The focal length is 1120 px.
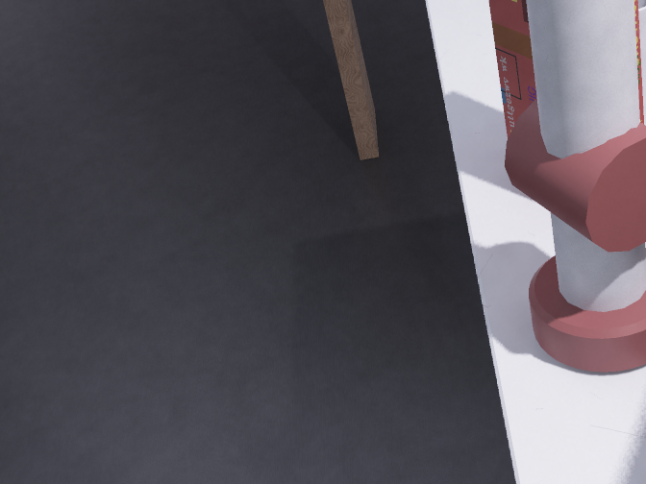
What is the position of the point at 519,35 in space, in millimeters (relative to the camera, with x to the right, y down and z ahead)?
(130, -137, 740)

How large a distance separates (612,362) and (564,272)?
0.197 feet

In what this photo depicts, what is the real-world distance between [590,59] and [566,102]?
2.8 centimetres

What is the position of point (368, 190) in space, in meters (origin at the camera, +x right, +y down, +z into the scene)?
(0.095, -0.107, 2.325)

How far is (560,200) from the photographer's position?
0.605 metres

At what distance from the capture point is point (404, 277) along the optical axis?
207.5 centimetres

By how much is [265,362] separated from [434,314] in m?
0.308

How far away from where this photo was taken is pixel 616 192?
59.0 cm

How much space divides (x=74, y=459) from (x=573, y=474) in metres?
1.403

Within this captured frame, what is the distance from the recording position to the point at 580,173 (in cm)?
59.0

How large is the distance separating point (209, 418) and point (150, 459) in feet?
0.391

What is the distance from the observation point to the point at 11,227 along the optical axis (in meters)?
2.512

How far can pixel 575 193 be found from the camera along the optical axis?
59.2 centimetres

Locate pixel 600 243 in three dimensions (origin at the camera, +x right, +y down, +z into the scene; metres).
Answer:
(0.150, 0.001, 0.603)

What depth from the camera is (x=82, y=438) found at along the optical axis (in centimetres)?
191.6

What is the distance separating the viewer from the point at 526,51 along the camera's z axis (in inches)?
29.23

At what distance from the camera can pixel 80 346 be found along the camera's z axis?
6.951ft
